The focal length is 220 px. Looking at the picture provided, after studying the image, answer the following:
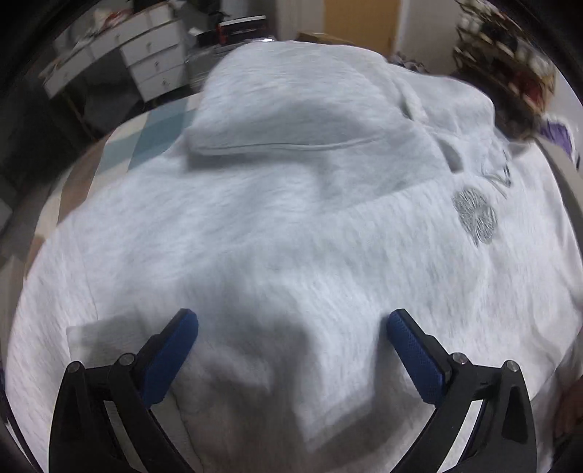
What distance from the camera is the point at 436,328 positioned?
0.100 m

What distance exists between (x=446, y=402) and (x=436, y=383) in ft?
0.047

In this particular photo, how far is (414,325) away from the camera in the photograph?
3.40 inches

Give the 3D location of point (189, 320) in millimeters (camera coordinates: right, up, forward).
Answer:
(-49, -34, 95)

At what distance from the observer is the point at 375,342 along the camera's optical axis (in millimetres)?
98

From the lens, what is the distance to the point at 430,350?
6.9cm

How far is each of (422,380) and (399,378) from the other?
0.100 ft

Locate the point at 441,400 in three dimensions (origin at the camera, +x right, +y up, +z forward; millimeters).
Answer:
(52, -52, 51)

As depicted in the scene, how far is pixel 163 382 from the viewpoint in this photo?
0.221 ft

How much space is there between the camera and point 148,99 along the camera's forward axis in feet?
3.307

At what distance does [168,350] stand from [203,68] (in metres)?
1.337

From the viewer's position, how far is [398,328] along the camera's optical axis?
9.2 cm

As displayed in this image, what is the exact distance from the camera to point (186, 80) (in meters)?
1.002

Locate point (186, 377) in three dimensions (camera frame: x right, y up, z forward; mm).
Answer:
(-54, -65, 91)

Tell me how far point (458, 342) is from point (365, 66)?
0.272 m

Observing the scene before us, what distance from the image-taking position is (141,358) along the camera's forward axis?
62mm
